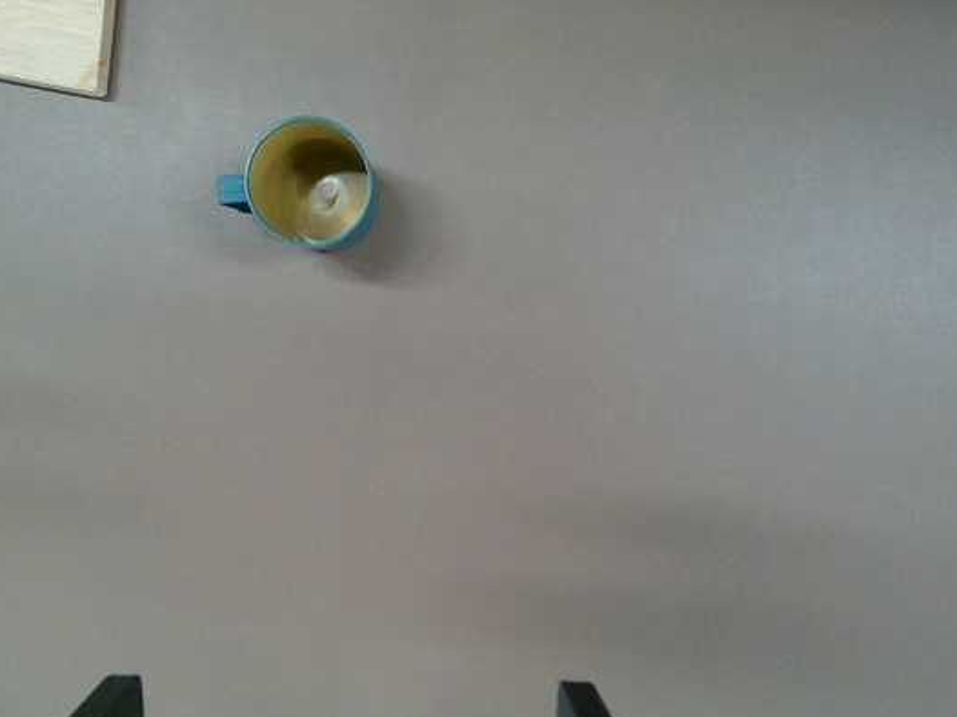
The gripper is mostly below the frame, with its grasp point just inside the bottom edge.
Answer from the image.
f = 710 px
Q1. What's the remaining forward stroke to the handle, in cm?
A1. About 33.4 centimetres

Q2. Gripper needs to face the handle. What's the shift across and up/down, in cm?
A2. 10.2 centimetres left / 19.3 centimetres up

